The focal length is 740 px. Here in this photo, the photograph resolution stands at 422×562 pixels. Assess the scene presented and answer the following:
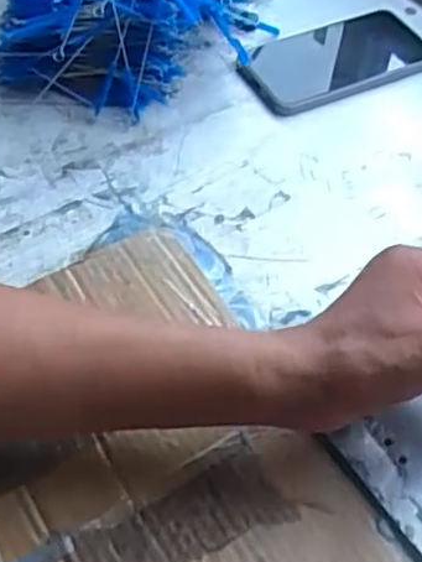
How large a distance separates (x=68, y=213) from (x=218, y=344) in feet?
0.65

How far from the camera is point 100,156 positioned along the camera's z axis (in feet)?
1.80

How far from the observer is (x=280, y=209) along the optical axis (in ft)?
1.76

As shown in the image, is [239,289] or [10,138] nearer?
[239,289]

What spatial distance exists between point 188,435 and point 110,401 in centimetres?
7.7

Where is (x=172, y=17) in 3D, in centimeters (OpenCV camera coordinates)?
(-2.9, -19.7, 53.6)

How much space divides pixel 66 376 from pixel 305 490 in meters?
0.15

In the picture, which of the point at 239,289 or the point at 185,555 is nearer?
the point at 185,555

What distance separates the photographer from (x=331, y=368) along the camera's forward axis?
1.153 feet

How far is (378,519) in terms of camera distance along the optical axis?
1.335 feet

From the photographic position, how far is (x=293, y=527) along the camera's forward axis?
39.8cm

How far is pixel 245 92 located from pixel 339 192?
0.12 metres

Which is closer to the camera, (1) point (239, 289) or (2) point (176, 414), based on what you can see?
(2) point (176, 414)

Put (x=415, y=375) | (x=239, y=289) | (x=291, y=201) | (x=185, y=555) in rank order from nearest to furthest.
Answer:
(x=415, y=375) → (x=185, y=555) → (x=239, y=289) → (x=291, y=201)

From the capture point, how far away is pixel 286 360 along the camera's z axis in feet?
1.17

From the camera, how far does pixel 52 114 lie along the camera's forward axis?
57.0cm

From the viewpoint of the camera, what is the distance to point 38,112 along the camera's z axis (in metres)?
0.57

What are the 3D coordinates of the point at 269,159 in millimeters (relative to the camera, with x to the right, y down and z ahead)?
(44, -93, 560)

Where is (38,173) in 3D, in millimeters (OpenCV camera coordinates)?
(-127, -79, 532)

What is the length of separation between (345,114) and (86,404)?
36.0 centimetres

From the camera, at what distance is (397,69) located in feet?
2.10

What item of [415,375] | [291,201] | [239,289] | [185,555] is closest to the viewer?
[415,375]

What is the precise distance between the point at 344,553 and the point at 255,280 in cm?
17.5
